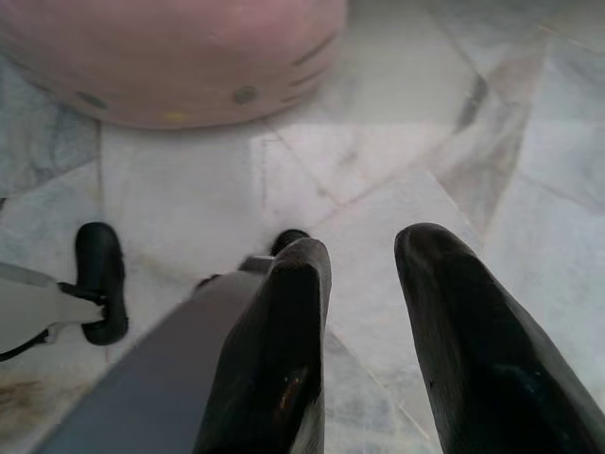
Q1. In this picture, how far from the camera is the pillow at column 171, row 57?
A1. It's 37.5 cm away.

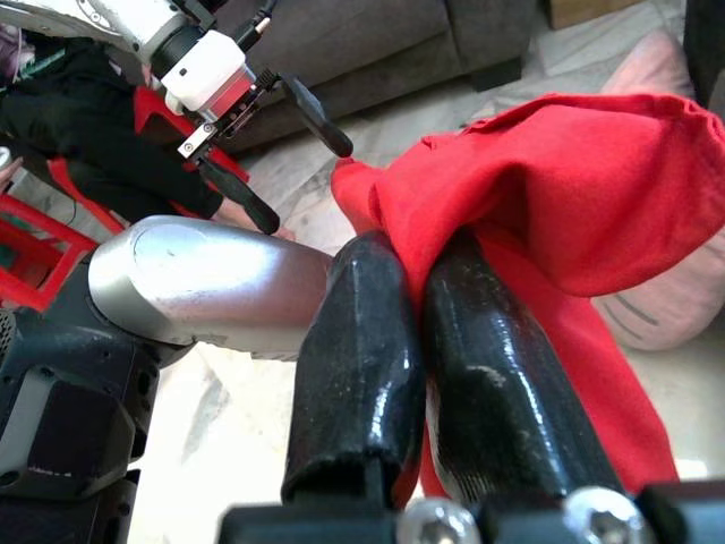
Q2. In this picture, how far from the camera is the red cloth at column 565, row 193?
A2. It's 6.7 cm away.

